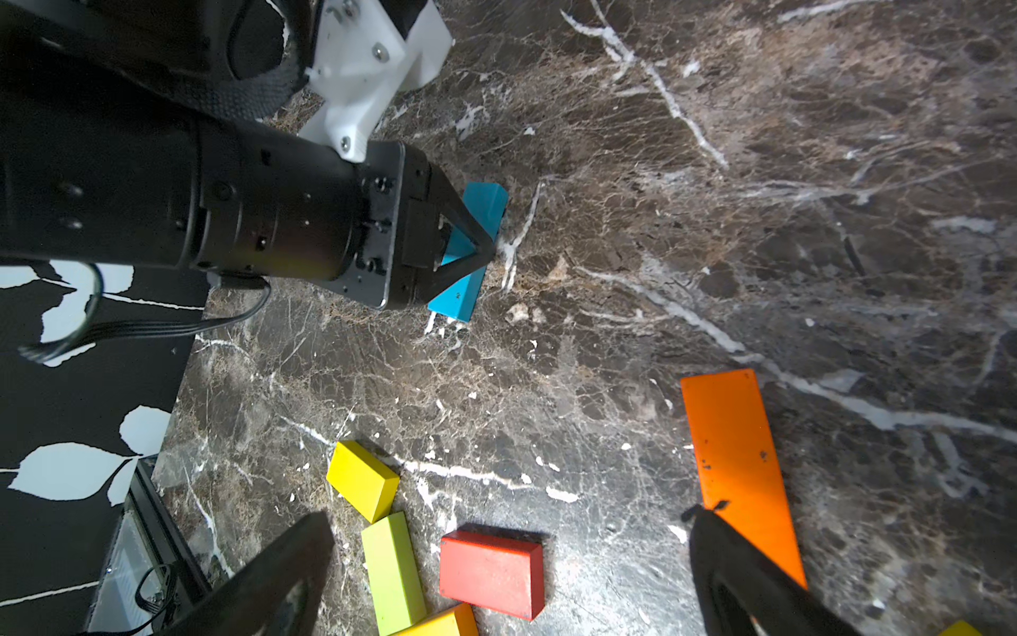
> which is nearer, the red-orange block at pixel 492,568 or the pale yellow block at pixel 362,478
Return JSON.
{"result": "red-orange block"}
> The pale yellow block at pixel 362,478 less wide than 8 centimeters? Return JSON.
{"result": true}
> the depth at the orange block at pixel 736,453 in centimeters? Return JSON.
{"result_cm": 14.7}
